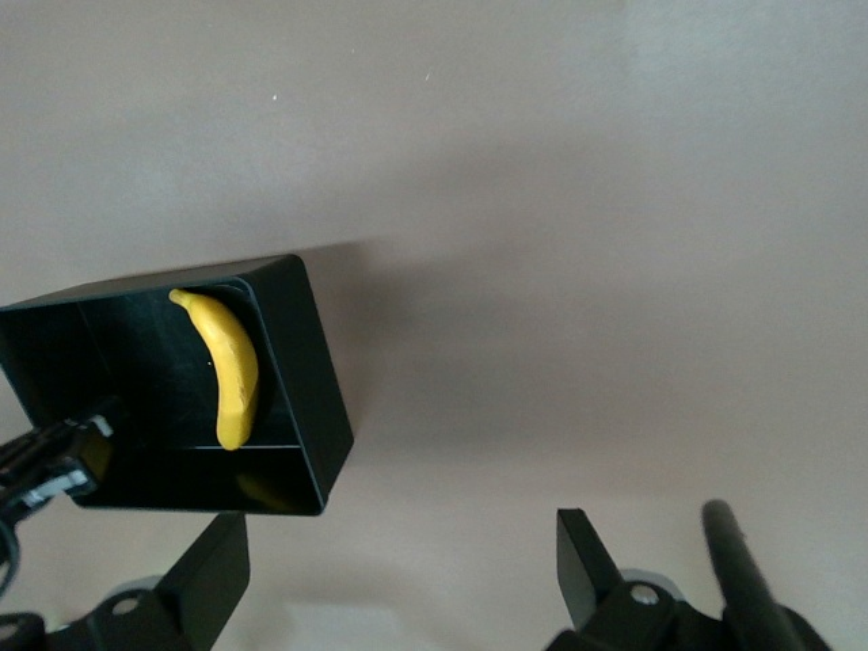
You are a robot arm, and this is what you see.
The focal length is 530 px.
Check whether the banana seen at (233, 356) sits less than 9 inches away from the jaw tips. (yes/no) no
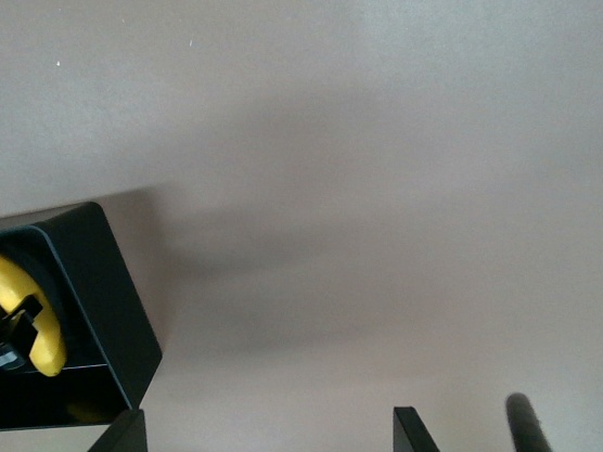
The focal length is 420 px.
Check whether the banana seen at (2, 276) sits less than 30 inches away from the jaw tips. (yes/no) yes
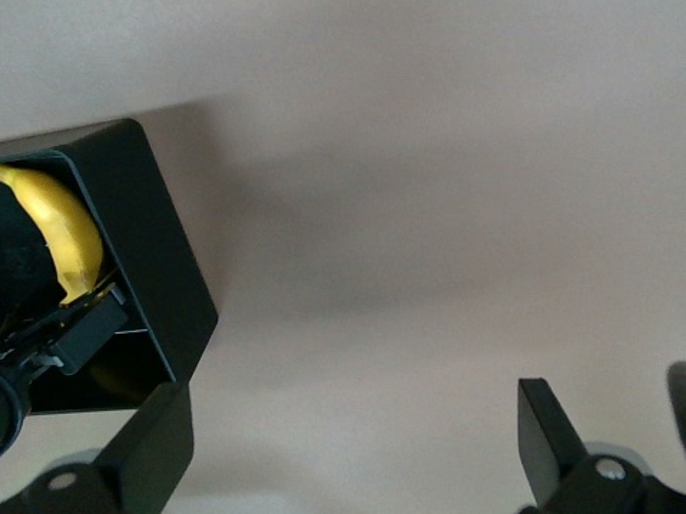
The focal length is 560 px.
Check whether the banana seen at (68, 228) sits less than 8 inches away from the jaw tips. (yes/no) no
